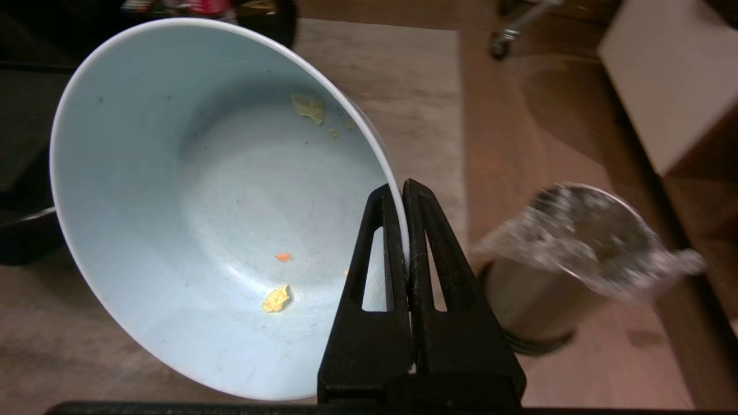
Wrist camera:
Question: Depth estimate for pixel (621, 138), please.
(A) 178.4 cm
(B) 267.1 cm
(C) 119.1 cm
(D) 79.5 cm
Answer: (C)

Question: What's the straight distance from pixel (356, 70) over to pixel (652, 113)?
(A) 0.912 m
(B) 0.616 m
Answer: (A)

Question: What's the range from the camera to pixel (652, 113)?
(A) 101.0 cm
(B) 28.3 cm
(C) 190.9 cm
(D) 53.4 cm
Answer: (A)

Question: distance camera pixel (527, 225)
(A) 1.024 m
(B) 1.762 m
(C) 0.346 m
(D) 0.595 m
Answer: (D)

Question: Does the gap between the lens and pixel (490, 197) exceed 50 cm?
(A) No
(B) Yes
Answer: (B)

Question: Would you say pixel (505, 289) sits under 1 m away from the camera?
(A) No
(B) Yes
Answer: (B)

